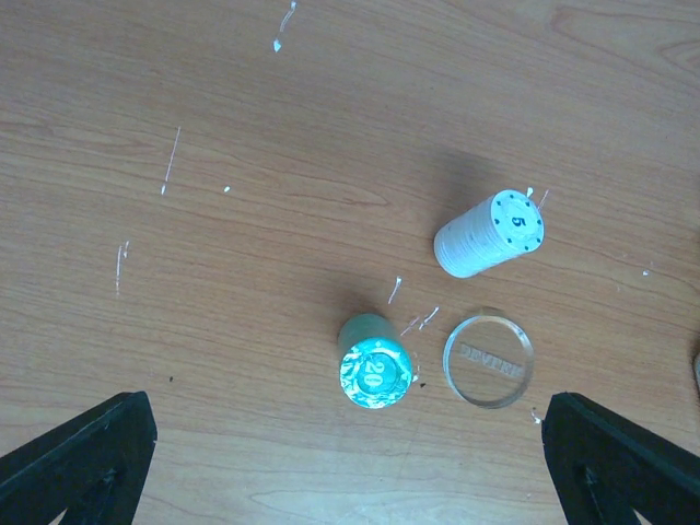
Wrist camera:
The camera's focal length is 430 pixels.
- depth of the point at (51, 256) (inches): 10.2
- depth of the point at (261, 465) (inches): 10.3
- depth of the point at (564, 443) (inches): 3.4
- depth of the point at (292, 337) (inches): 10.8
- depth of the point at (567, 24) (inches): 12.7
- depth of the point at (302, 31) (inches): 11.6
